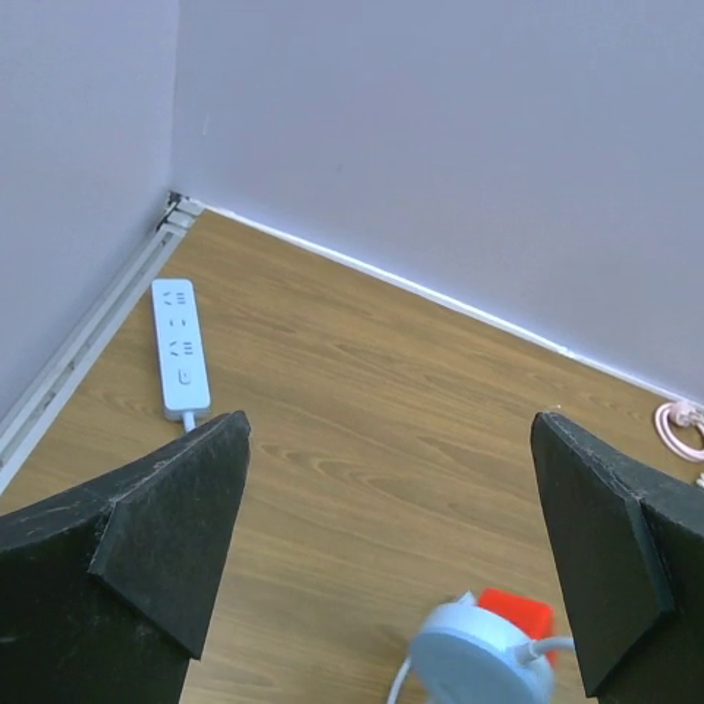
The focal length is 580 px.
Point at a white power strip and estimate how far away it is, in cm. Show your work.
Position in the image: (185, 389)
Edge pixels: (158, 356), (203, 351)
Apparent span = √((203 - 158)² + (356 - 351)²) = 45 px
True span ≈ 4.5 cm
Depth = focal length · true span / apparent span = 580 · 4.5 / 45 = 58.0 cm
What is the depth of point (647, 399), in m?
0.88
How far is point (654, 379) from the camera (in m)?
0.91
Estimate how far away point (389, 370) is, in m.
0.73
